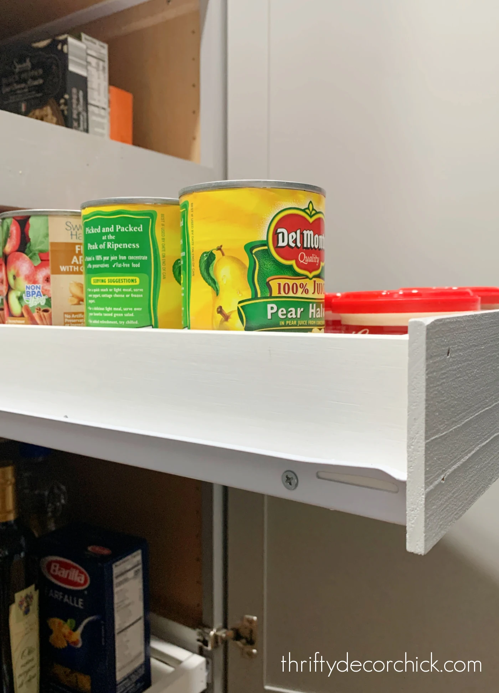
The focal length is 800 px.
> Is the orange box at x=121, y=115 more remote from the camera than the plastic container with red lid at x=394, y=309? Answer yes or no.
yes
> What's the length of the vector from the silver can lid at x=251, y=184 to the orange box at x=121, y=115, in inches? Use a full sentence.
Taking depth into account, the silver can lid at x=251, y=184 and the orange box at x=121, y=115 are 12.4 inches apart.
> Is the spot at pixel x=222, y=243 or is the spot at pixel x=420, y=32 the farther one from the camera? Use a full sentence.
Between the spot at pixel x=222, y=243 and the spot at pixel x=420, y=32, the object deeper in the scene is the spot at pixel x=420, y=32.
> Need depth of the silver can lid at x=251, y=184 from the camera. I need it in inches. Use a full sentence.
Along the camera's viewing axis, the silver can lid at x=251, y=184 is 17.1 inches out.
